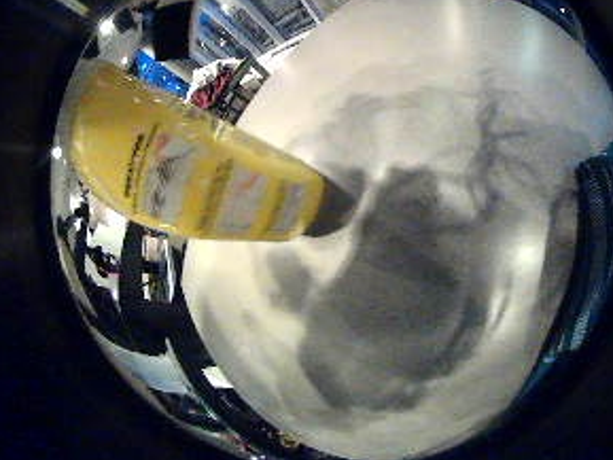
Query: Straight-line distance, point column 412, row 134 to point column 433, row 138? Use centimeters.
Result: 1.5 centimeters
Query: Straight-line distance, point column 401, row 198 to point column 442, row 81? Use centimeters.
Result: 10.5 centimeters
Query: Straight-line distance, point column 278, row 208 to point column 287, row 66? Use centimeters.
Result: 31.0 centimeters
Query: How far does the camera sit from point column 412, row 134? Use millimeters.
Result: 75 millimeters
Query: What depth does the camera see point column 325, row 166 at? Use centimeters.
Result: 11.5 centimeters
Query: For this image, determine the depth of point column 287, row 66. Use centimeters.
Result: 20.0 centimeters
